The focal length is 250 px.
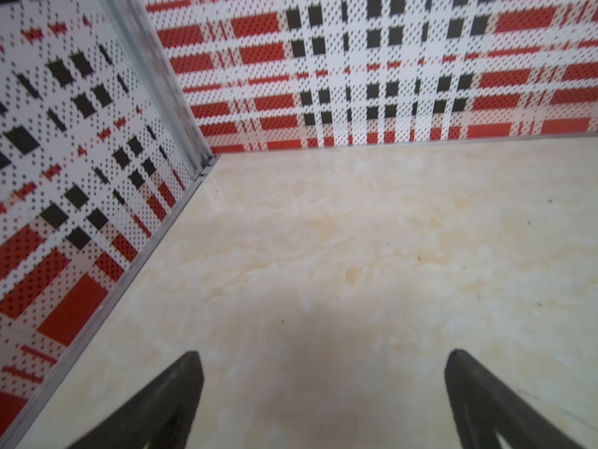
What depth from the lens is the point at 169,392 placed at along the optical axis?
0.264 feet

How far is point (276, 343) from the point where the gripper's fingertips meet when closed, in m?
0.137

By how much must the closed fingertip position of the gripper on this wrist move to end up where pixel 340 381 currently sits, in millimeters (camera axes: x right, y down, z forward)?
(24, 62, 95)

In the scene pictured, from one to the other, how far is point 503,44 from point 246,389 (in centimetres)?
49.5

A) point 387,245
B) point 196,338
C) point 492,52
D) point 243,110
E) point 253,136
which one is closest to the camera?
point 196,338

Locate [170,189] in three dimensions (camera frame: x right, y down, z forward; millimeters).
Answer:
(-210, -54, 438)

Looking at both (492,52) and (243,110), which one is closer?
(492,52)

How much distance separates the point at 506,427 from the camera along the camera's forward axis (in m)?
0.061

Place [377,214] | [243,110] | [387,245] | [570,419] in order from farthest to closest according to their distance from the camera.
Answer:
[243,110]
[377,214]
[387,245]
[570,419]

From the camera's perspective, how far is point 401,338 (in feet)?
0.659

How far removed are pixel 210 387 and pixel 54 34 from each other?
371mm

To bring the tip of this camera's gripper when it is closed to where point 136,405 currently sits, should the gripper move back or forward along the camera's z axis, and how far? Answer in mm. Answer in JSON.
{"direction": "back", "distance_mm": 24}

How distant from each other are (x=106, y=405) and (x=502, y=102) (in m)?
0.593

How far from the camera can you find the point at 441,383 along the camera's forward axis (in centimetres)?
17.5

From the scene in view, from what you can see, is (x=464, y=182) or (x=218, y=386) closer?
(x=218, y=386)

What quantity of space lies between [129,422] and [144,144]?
405mm

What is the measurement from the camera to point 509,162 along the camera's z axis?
0.327 metres

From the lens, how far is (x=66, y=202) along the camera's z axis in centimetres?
29.8

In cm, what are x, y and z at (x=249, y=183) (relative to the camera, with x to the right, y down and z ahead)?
(-7.8, -6.2, 41.4)

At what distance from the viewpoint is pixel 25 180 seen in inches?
10.52

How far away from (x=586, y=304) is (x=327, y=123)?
0.387 metres

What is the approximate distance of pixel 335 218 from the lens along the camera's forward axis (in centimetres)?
31.2

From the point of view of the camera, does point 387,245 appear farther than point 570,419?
Yes

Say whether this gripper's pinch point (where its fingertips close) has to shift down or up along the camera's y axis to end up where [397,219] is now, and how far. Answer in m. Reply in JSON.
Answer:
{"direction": "up", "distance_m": 0.055}

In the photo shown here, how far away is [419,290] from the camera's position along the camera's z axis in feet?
0.738

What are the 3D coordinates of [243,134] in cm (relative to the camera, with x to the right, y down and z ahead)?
(-10.1, -15.8, 48.2)

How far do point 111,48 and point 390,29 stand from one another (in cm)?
37.2
